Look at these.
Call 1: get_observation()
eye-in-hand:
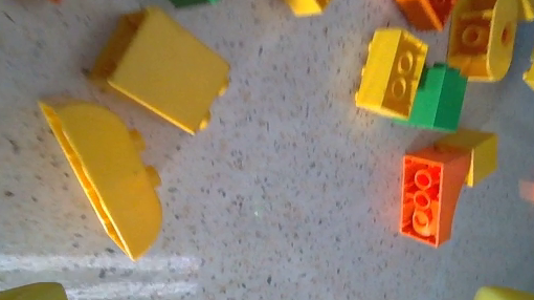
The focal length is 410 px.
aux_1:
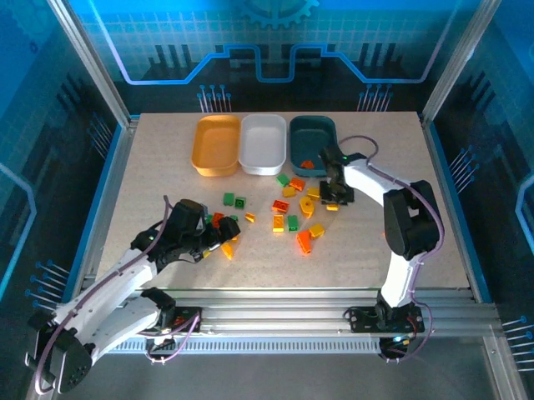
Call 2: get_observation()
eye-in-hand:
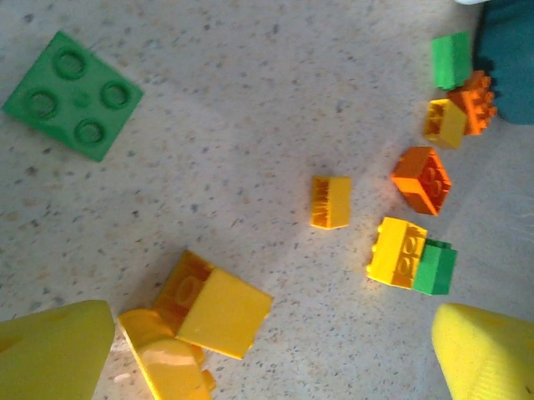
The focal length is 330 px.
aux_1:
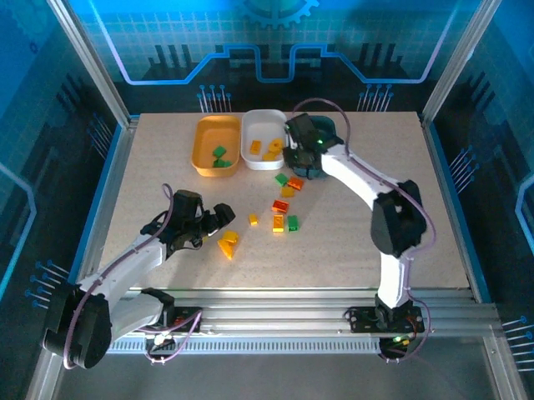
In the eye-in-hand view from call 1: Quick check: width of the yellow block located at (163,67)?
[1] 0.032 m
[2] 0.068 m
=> 1
